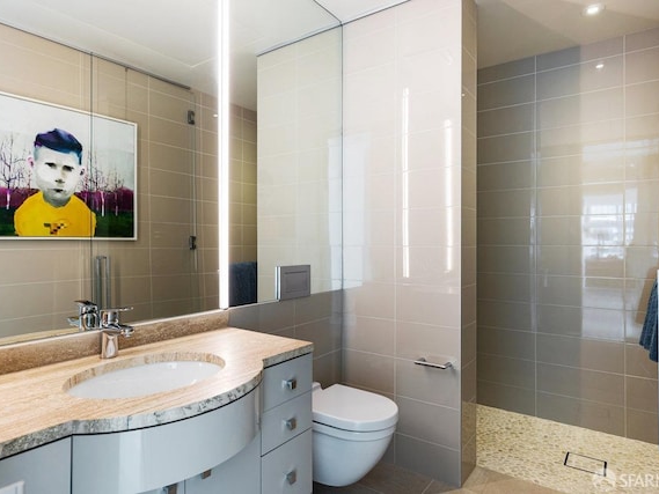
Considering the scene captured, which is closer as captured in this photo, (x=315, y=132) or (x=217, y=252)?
(x=217, y=252)

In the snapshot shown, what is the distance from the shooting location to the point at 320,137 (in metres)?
2.28

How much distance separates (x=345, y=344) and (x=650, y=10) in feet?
8.12

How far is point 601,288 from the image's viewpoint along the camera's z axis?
8.27ft

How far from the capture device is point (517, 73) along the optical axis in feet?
9.07

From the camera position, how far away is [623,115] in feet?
8.08

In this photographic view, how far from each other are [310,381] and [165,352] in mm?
537

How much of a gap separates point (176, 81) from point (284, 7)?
0.82 metres

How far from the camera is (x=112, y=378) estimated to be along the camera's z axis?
123 cm

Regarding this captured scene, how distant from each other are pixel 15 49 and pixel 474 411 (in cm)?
244

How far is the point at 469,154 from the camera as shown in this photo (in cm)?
205

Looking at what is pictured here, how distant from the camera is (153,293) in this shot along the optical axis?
1522 millimetres

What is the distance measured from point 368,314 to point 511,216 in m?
1.30

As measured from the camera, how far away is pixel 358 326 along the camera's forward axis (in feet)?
7.58

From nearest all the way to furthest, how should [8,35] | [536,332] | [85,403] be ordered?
[85,403], [8,35], [536,332]

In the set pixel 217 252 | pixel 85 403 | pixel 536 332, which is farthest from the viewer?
pixel 536 332

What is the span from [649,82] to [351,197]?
187 cm

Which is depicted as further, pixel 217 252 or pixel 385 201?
pixel 385 201

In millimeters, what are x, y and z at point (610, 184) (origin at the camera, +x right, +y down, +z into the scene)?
(1721, -383, 2490)

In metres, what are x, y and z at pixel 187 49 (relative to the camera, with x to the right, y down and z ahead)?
(-0.59, -0.82, 1.64)

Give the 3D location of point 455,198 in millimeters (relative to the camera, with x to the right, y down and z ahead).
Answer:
(614, -237, 1963)

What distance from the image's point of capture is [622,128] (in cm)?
246

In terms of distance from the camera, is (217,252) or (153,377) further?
(217,252)
